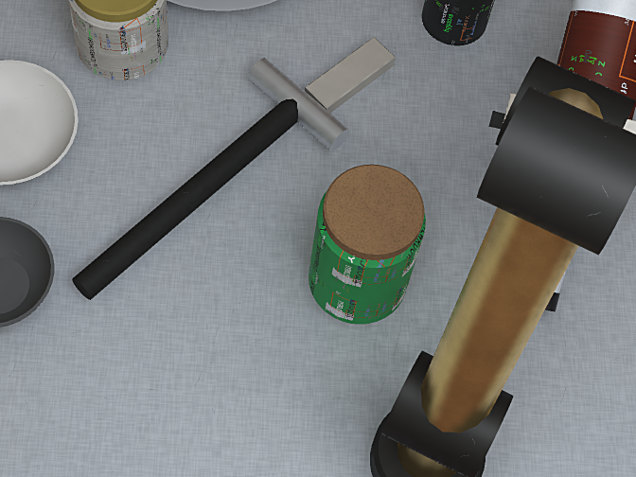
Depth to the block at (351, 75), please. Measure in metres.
1.34
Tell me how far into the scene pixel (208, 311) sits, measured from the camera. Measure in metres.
1.24
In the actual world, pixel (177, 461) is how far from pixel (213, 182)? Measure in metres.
0.26
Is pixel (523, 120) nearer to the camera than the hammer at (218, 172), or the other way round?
pixel (523, 120)
